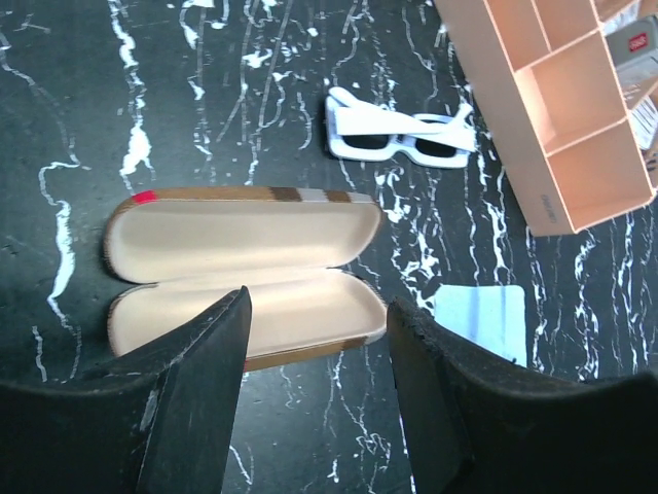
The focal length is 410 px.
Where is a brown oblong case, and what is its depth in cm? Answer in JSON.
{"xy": [192, 244], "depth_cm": 21.7}
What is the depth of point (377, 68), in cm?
32.0
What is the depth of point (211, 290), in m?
0.234
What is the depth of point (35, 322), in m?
0.196
